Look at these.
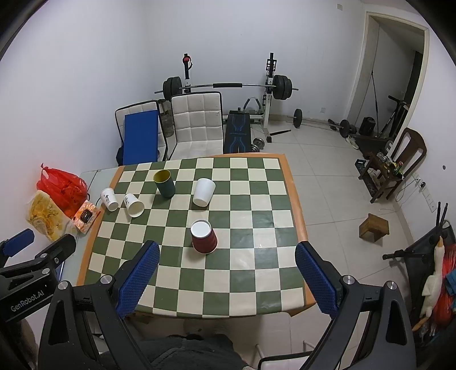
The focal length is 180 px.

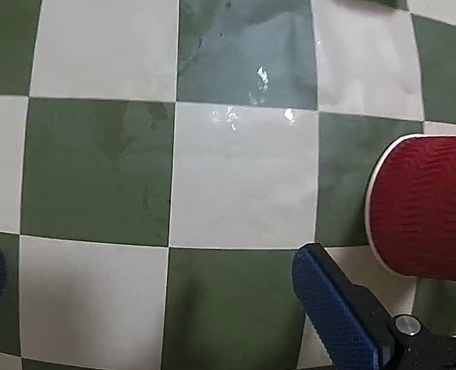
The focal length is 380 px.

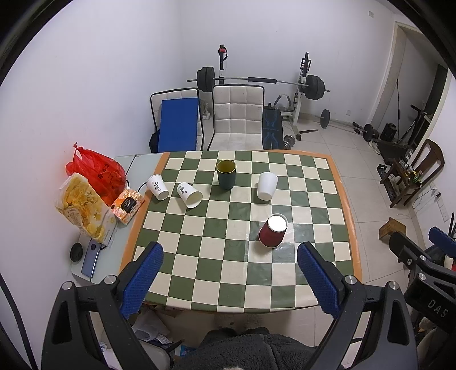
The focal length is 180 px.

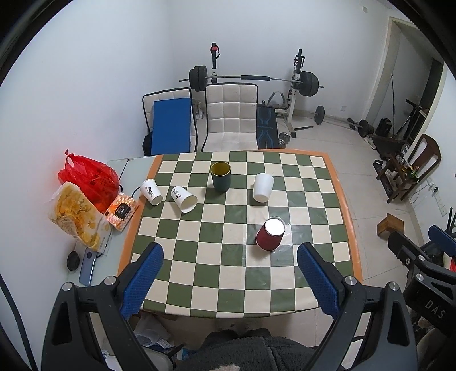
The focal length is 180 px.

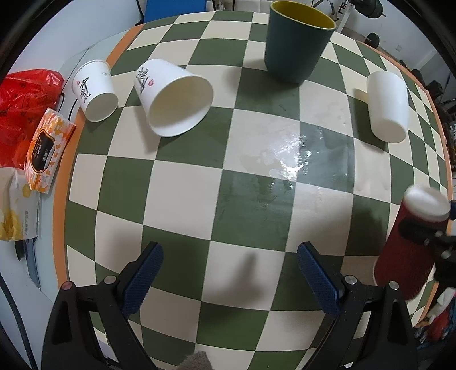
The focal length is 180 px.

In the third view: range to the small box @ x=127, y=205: 23.8 in
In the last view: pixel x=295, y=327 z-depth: 6.4 in
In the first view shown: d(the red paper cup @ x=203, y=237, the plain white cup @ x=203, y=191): 8.3 in
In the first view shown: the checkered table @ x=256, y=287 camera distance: 19.5 in
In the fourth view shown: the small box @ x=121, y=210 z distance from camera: 22.9 in
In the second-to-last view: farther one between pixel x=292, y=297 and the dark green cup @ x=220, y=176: the dark green cup @ x=220, y=176
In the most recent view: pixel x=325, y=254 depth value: 6.7 in
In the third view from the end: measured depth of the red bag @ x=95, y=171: 22.2 in
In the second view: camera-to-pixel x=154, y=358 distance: 7.5 in
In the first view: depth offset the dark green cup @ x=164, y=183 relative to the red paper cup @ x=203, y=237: 5.7 in
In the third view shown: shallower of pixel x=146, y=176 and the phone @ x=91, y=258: the phone @ x=91, y=258
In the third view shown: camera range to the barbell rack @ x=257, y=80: 66.9 in
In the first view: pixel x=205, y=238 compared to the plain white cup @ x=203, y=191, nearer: pixel x=205, y=238
